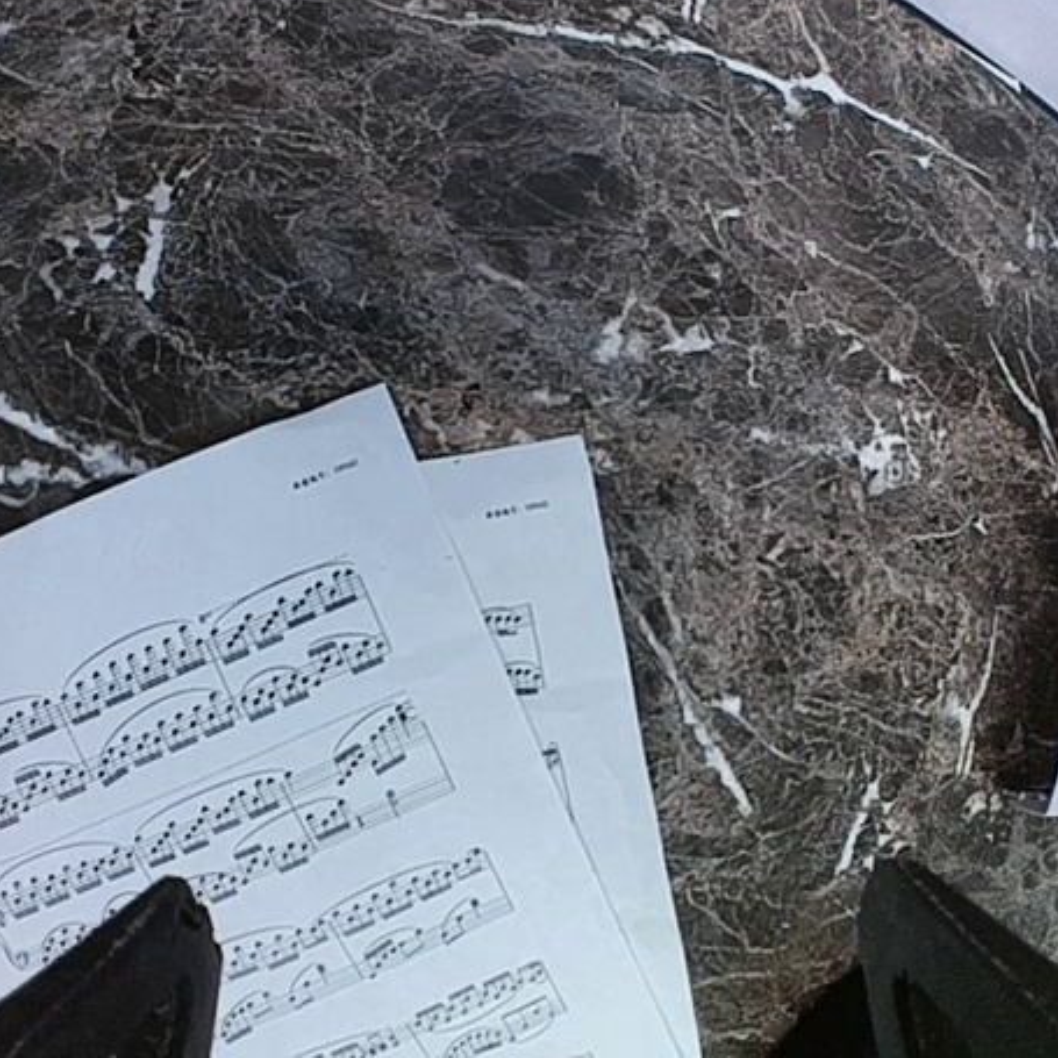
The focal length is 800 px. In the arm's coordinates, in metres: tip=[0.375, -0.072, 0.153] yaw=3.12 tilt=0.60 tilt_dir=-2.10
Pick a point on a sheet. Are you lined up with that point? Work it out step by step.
Sheet: at (222, 675)
Going straight down, the gripper lands at: (391, 738)
Gap right in the picture ≈ -0.048 m
Gap up in the picture ≈ 0.020 m
Picture right, in the arm's axes = (cos(yaw), sin(yaw)) = (cos(3.12), sin(3.12)) = (-1.000, 0.022)
Picture up, in the arm's axes = (-sin(yaw), cos(yaw)) = (-0.022, -1.000)
Move = gap right × picture right + gap up × picture up = -0.048 × (-1.000, 0.022) + 0.020 × (-0.022, -1.000) = (0.048, -0.021) m
Target = tip + move = (0.375, -0.072) + (0.048, -0.021) = (0.423, -0.093) m
Distance to move = √(0.048² + (-0.021)²) = 0.052 m
Lined up (within 0.02 m)? 0.052 ≥ 0.02, so no
